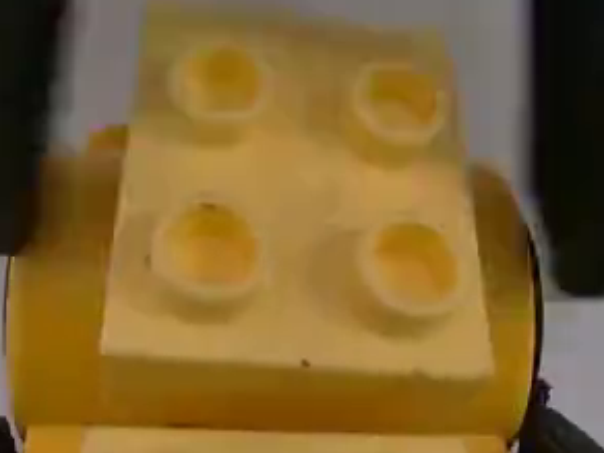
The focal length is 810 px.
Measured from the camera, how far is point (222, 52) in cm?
7.5

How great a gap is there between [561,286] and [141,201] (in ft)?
0.128

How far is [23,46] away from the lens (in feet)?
0.234

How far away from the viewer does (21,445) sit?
84 millimetres

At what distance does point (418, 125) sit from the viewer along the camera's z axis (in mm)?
75

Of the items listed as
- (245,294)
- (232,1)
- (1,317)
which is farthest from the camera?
(232,1)

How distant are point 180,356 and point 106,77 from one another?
0.086 metres

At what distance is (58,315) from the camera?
80mm

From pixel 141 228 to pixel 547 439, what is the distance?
1.77 inches

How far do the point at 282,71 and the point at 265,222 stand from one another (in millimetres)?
16

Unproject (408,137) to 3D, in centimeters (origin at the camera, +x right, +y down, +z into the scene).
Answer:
(0.9, -0.8, 7.2)

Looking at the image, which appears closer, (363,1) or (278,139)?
(278,139)

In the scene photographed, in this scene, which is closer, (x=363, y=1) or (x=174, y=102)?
(x=174, y=102)

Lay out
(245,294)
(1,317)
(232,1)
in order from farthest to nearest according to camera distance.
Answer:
(232,1)
(1,317)
(245,294)

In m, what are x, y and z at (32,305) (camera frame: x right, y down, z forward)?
(-0.027, 0.008, 0.080)

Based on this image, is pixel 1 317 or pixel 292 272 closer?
pixel 292 272

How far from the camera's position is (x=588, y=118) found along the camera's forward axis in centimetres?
7.3

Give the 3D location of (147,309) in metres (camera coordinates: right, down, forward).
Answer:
(-0.013, 0.007, 0.066)

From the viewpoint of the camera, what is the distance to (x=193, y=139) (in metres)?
0.073

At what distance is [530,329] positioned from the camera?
8.4 centimetres

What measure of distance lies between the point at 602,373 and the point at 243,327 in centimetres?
7.0

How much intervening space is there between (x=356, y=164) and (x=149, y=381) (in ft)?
0.085

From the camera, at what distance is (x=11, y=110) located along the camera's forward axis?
69mm
